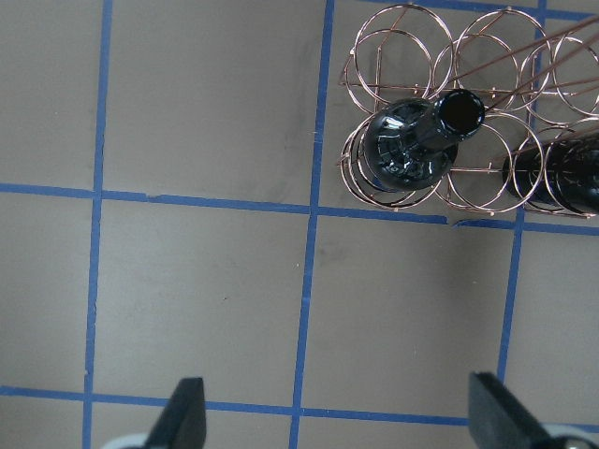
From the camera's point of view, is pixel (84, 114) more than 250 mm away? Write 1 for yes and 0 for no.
1

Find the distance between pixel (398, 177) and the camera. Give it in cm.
32.9 cm

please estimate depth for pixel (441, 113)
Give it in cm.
23.6 cm

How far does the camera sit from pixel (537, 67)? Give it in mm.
487 mm

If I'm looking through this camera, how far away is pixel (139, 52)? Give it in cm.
47.5 cm

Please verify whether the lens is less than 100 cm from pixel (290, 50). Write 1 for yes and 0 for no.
1

